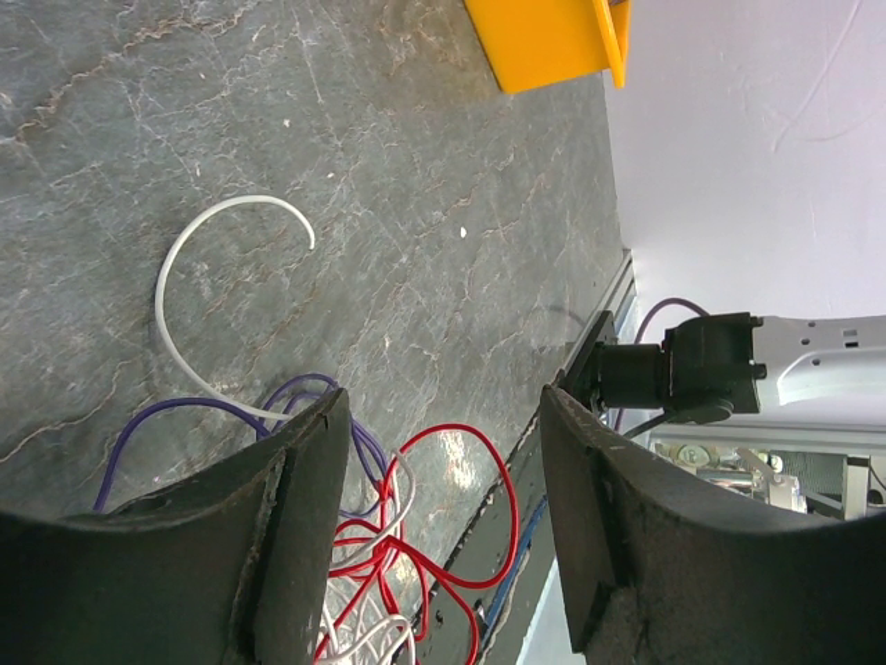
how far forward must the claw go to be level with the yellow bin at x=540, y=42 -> It's 25.6 cm.
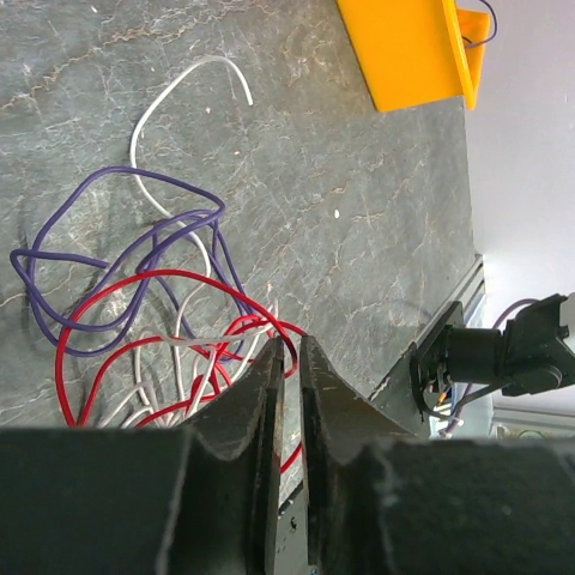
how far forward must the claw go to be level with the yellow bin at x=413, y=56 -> It's 26.5 cm.
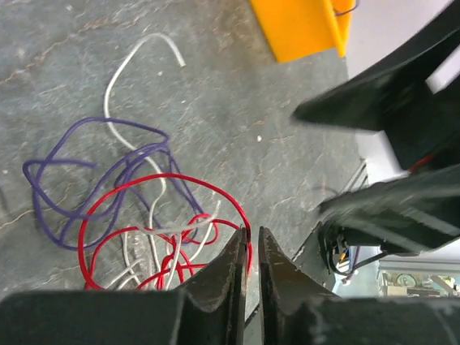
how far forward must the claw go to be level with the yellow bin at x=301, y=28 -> It's 27.4 cm.
